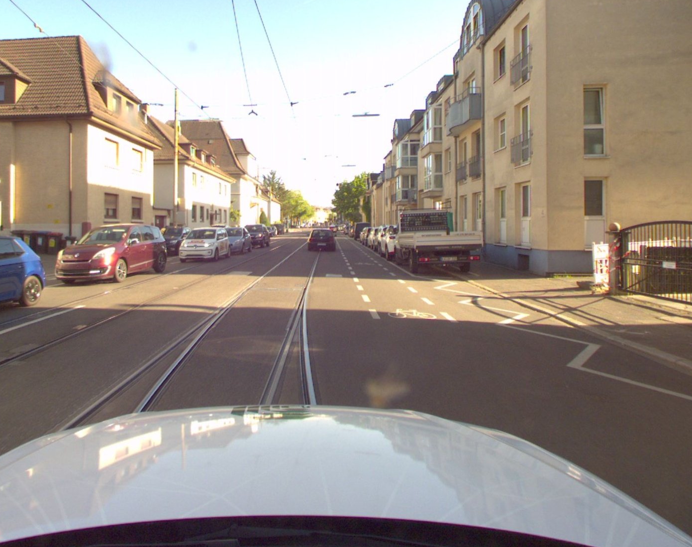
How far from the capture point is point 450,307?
33.0 ft

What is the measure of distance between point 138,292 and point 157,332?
413cm

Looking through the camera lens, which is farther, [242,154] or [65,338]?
[242,154]

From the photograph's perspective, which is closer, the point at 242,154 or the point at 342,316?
the point at 342,316

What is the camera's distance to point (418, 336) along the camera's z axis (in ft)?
23.4

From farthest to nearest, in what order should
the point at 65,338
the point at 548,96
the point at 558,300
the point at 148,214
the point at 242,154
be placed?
the point at 242,154
the point at 148,214
the point at 548,96
the point at 558,300
the point at 65,338

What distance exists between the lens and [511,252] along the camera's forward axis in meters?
18.8

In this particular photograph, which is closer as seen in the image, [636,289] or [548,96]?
[636,289]

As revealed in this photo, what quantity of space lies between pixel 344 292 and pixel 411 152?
1271 inches

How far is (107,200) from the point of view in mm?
24202

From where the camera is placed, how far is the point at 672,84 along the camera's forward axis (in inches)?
605

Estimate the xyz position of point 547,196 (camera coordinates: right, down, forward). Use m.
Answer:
(5.85, -2.33, 15.59)

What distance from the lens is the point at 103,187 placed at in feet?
76.6

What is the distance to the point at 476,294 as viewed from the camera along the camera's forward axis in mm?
12404

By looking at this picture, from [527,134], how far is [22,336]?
15.6 metres

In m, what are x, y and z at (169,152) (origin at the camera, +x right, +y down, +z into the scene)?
(-15.05, -10.03, 38.11)

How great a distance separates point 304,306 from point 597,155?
1103 centimetres

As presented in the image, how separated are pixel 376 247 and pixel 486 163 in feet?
36.1

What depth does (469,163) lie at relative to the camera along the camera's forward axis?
2319 centimetres

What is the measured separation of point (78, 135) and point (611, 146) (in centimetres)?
2185

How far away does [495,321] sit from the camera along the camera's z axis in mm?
8761

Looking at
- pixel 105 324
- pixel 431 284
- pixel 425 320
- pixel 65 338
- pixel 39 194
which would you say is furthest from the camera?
pixel 39 194

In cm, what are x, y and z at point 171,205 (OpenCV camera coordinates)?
(-1470, -551, 3804)
